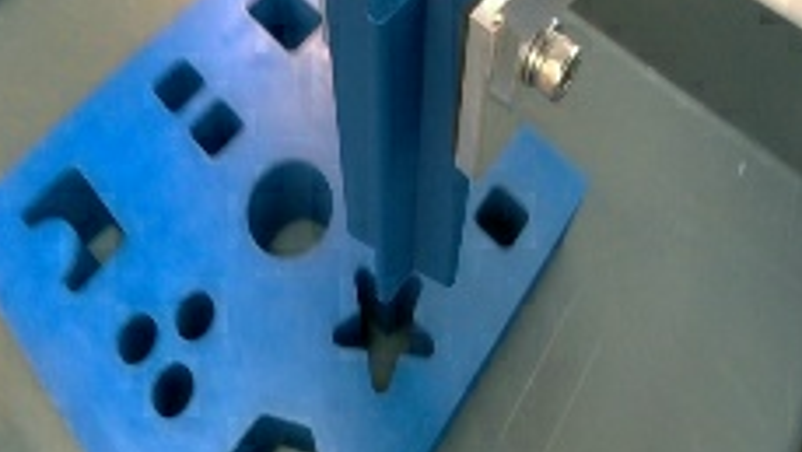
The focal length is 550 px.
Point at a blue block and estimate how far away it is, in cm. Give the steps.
Location: (131, 257)
Endpoints: (99, 92), (430, 450)
Size in the image = sqrt((430 - 99)^2 + (450 - 92)^2) = 488 px
Real size: about 22.7 cm
Depth = focal length * real size / size in the image = 550 * 22.7 / 488 = 25.6 cm
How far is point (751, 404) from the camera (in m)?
0.288
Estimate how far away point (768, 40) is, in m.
0.318
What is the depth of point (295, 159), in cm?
28.7
